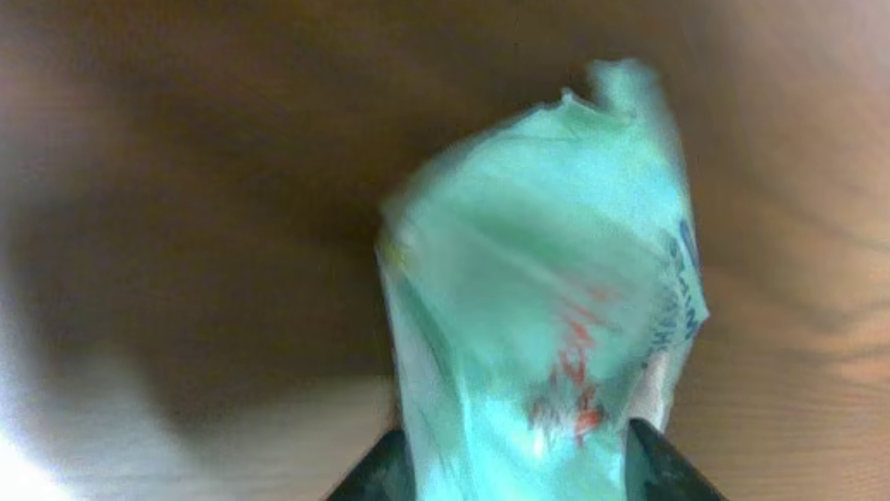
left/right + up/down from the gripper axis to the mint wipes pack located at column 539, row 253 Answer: 0.3 in to the right and 1.0 in up.
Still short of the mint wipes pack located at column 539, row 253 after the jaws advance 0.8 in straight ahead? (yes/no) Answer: Yes.
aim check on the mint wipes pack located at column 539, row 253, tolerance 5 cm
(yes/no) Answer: Yes.
